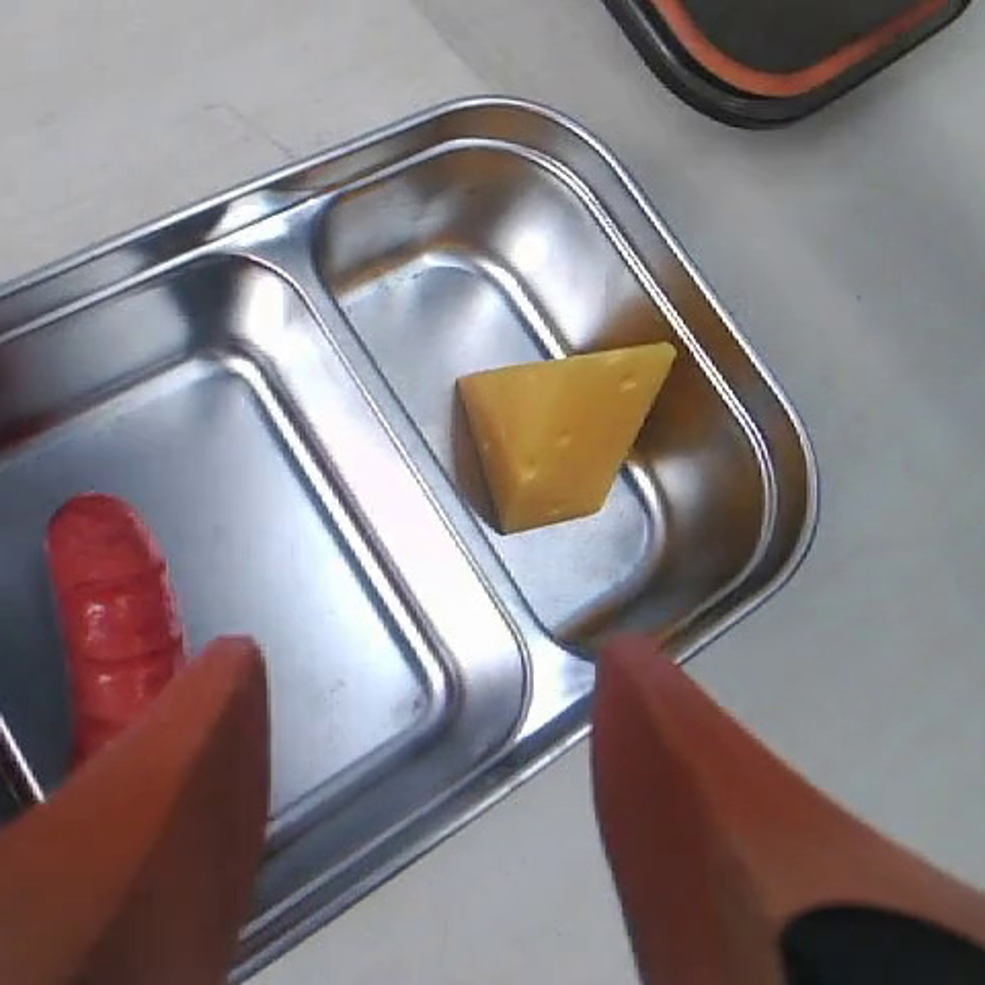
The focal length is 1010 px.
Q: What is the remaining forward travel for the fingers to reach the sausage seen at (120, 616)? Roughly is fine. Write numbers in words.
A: Four inches
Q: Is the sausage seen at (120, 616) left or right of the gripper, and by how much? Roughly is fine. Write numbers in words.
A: Left: three inches
